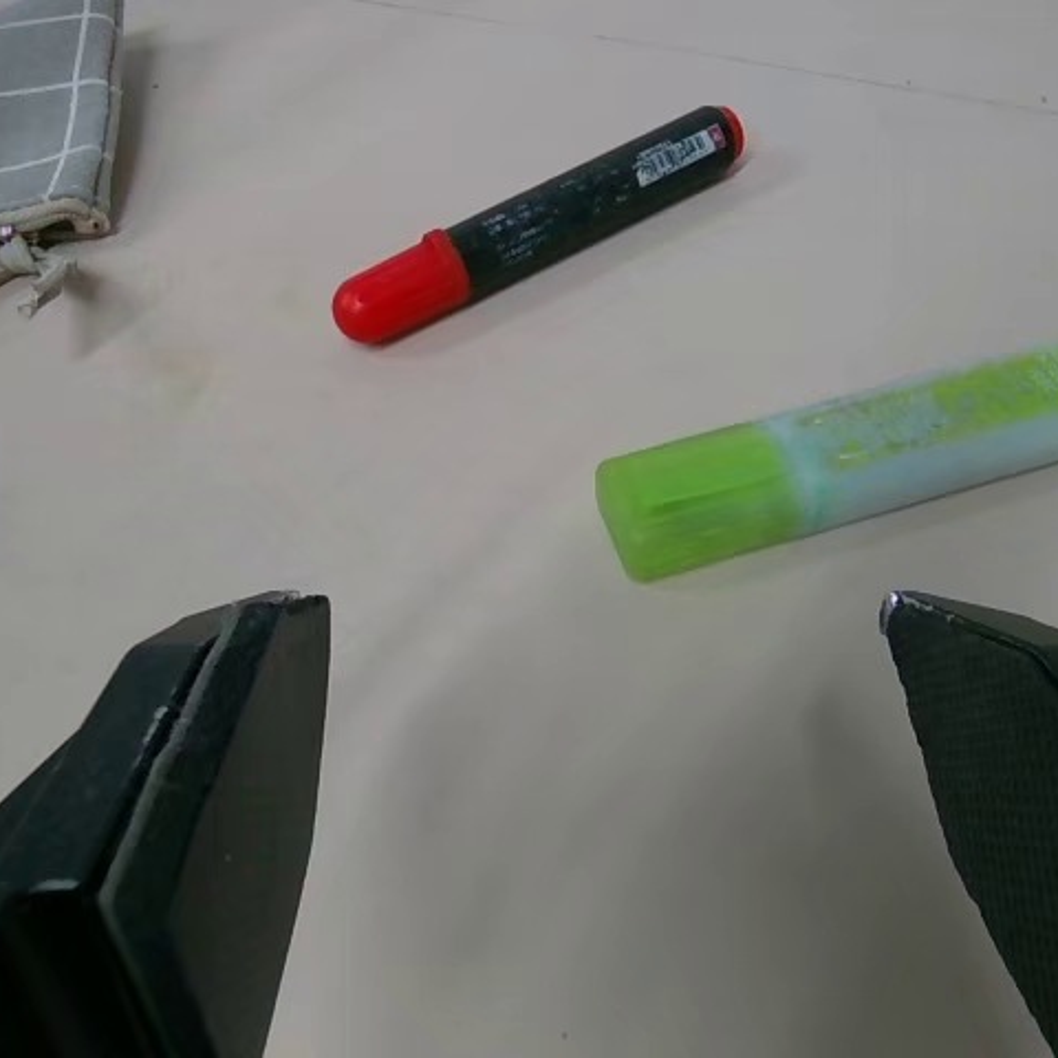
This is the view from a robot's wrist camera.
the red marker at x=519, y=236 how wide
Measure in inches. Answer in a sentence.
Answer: The width across the red marker at x=519, y=236 works out to 0.7 in.
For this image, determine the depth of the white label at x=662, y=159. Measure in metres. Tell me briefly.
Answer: The white label at x=662, y=159 sits 0.229 m from the camera.
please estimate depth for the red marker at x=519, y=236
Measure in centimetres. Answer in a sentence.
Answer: The red marker at x=519, y=236 appears at a camera distance of 21.7 cm.
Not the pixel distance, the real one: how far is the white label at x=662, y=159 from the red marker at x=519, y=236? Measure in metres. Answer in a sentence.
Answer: A straight line from the white label at x=662, y=159 to the red marker at x=519, y=236 would be 0.047 m long.
